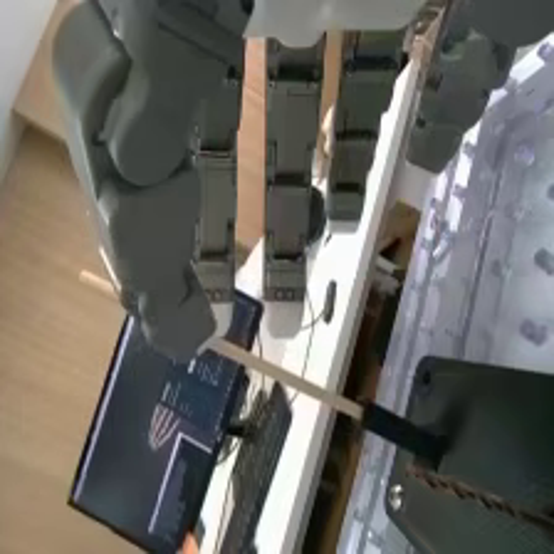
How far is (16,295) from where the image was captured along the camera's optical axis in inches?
95.23

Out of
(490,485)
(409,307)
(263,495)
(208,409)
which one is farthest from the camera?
(208,409)

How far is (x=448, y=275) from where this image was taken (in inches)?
8.39

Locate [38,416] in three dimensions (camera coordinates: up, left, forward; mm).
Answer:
(-753, 1714, 2377)

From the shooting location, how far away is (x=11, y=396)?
2.362 meters

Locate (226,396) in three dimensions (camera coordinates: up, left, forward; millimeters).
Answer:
(-232, 138, 859)

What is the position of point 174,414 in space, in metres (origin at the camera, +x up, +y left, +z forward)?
(-0.265, 0.270, 0.859)

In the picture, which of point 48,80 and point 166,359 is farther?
point 48,80

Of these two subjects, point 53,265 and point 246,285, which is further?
point 53,265

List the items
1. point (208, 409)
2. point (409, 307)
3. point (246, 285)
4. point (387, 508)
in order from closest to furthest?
point (387, 508)
point (409, 307)
point (208, 409)
point (246, 285)

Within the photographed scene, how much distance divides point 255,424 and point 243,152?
6.670 feet

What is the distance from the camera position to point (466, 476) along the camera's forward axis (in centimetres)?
13.9

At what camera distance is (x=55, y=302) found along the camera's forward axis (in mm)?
2461

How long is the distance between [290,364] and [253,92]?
7.542 feet

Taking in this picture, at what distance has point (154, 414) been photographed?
0.859 metres

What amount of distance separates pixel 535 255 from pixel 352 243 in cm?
46.8

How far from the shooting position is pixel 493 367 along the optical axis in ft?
0.469

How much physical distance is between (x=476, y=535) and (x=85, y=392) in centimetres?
280.1

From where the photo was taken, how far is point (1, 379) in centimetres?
236.1

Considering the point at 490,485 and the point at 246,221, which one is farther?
the point at 246,221

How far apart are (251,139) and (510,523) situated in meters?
2.678

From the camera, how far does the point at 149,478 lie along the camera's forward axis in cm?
85.1

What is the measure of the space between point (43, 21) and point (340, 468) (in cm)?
283.6
